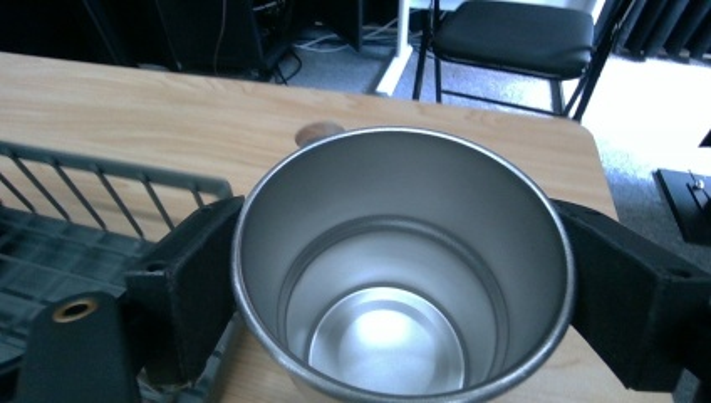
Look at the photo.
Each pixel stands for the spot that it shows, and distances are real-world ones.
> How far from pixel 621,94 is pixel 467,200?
1840mm
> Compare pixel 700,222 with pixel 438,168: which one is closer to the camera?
pixel 438,168
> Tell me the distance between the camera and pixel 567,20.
950mm
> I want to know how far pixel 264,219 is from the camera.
93mm
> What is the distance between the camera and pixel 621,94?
1522mm
